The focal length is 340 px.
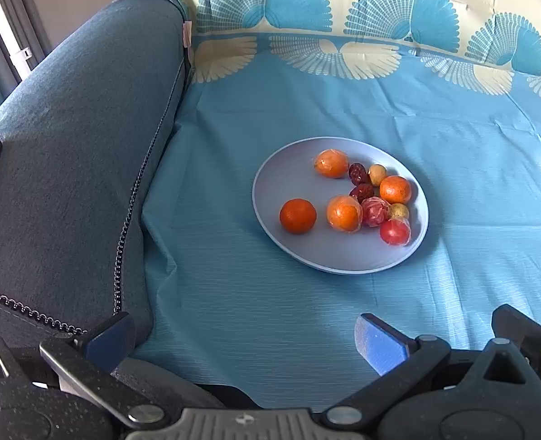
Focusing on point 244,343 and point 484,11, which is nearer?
point 244,343

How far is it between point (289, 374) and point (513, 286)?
0.271 metres

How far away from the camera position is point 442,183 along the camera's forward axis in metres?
0.405

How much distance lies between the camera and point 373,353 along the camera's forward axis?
119 mm

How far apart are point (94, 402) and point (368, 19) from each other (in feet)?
2.366

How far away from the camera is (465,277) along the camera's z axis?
318 mm

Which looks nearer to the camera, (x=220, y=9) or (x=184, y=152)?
(x=184, y=152)

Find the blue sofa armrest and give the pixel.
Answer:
(76, 149)

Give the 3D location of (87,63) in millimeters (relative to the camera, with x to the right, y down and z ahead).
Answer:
(-215, -191, 330)

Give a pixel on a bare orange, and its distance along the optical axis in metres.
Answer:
[298,215], 0.342 metres

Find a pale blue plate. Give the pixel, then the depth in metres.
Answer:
[284,168], 0.396 metres

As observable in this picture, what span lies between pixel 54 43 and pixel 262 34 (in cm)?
64.9

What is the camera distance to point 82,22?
0.719m

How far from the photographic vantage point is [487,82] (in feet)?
1.878

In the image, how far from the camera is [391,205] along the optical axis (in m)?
0.361

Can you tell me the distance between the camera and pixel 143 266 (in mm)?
314

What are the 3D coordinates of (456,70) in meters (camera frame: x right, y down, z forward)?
(0.399, -0.319, 0.586)

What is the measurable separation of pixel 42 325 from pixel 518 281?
45.9 centimetres

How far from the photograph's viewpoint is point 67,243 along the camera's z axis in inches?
8.81
